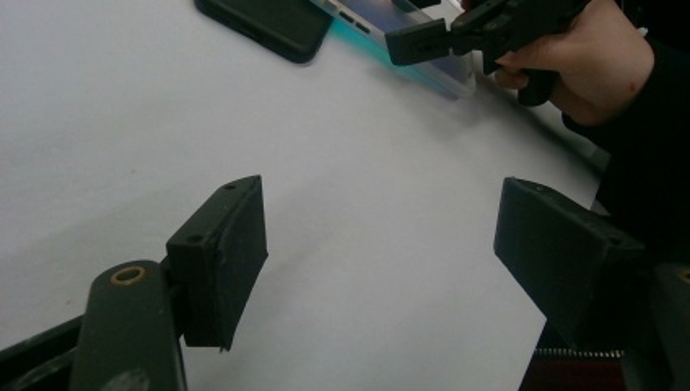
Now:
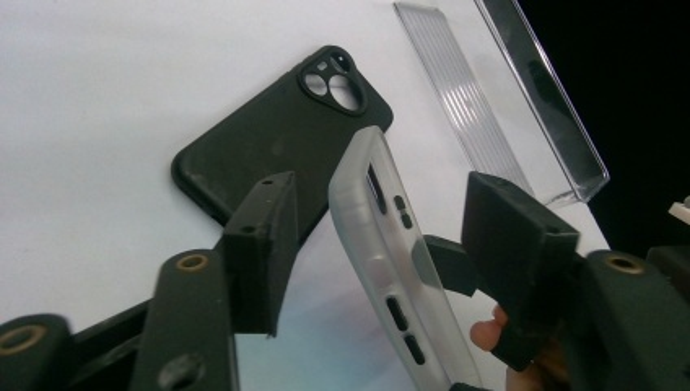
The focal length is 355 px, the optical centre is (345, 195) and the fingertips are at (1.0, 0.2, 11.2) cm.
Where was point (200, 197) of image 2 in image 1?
[223, 13]
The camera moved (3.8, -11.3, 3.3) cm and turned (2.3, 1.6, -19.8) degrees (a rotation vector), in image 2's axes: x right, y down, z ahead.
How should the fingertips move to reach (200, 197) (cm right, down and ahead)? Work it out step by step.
In image 1: (223, 13)
Lens distortion: small
With the camera's turn undone = (223, 13) rotated by (-2.3, -1.6, 19.8) degrees = (281, -2)
Parallax in y = -2 - 197 = -199 px
Pixels from centre = -2 - 195 = -197 px
Depth = (focal length * move down - pixels from centre * move ahead) / parallax = (355 * (-11.3) - (-197) * 3.3) / (-199) = (-4011.5 - (-650.1)) / (-199) = -3361.4 / (-199) = 16.9 cm
Right of the camera = (x - centre x) * depth / focal length = (200 - 345) * 16.9 / 355 = -6.9 cm
Down from the camera = (y - centre y) * depth / focal length = (197 - 195) * 16.9 / 355 = 0.1 cm
From the fingertips = (right, down, depth) - fingertips = (-6.9, 0.1, 16.9) - (1.0, 0.2, 11.2) = (-7.9, -0.1, 5.7) cm
Would the fingertips close on that exact spot? no
